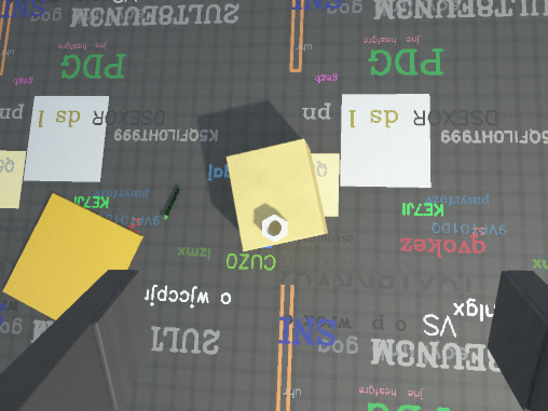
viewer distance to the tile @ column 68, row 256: 371 millimeters.
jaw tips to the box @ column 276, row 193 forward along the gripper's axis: 214 millimeters.
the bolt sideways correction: 148 millimeters to the left.
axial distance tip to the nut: 195 millimeters.
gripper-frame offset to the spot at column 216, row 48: 109 millimeters to the left / 65 millimeters up / 335 millimeters forward.
